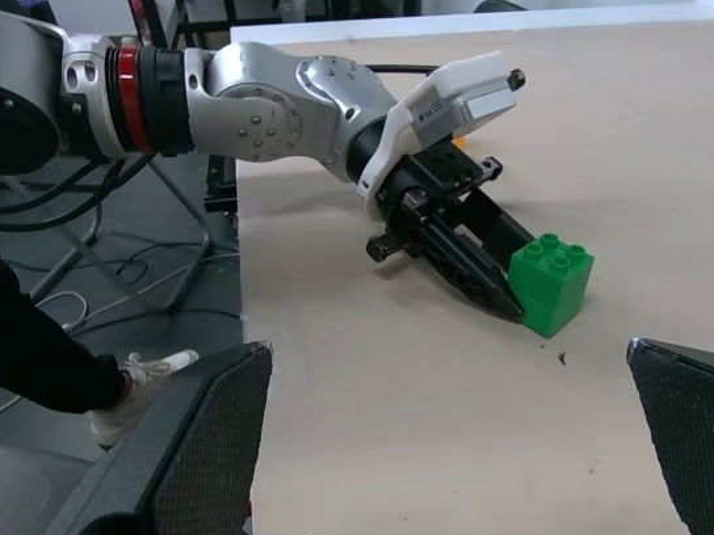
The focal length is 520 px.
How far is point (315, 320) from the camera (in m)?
0.277
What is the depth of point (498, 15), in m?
0.771
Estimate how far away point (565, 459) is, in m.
0.209
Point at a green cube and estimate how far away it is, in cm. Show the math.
Position in the image: (549, 272)
Edge pixels: (528, 325), (563, 243)
Span in the image = √((563 − 528)² + (325 − 243)²) = 89 px
Actual span ≈ 4.5 cm
Distance = focal length × actual span / span in the image = 520 × 4.5 / 89 = 26.3 cm
